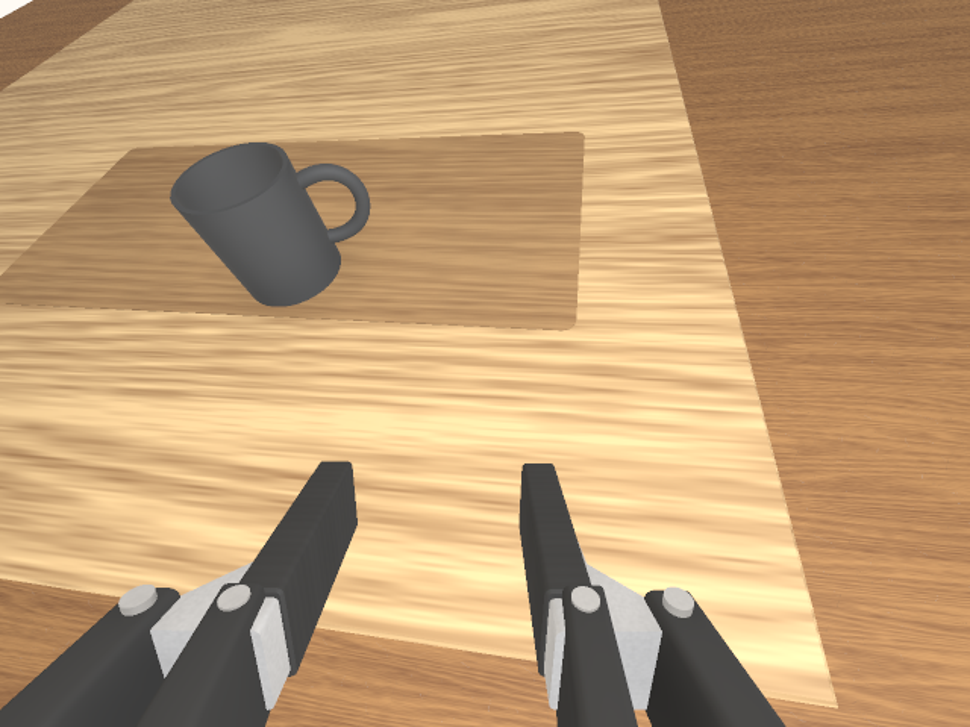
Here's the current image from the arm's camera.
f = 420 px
To bring the fingertips to the mug, the gripper must move 111 millimeters to the left, 70 millimeters up and 163 millimeters forward.
Measured in the wrist cam image, the point at 394,597's vertical distance from the end effector's aim line is 89 millimeters down.
Depth-wise, along the approach, the point at 682,391 lies in front of the fingers by 110 millimeters.
Lining my fingers up with the point at 740,465 takes a sideways move of 135 millimeters to the right.
The point at 394,597 is at a depth of 186 millimeters.
